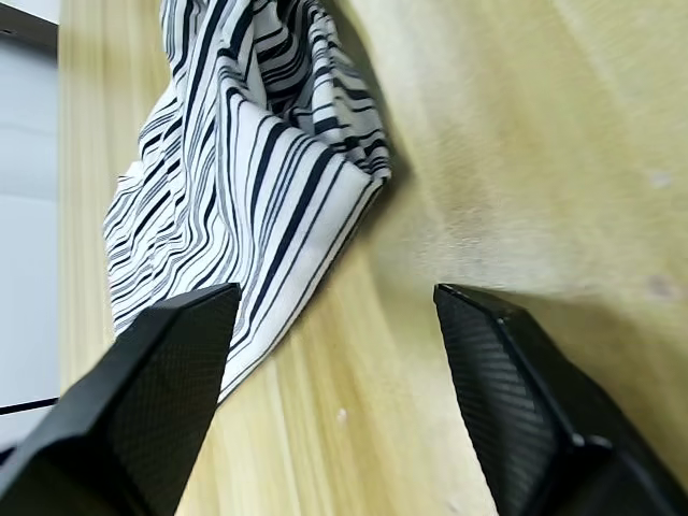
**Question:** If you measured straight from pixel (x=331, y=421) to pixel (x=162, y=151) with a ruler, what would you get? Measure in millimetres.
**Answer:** About 221mm

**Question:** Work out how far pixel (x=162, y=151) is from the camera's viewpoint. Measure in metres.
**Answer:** About 0.24m

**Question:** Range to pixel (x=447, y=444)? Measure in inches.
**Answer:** About 4in

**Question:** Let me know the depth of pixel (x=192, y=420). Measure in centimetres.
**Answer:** About 7cm

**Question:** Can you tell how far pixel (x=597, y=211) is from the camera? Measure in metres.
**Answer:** About 0.08m

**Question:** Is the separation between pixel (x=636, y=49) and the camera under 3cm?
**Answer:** No

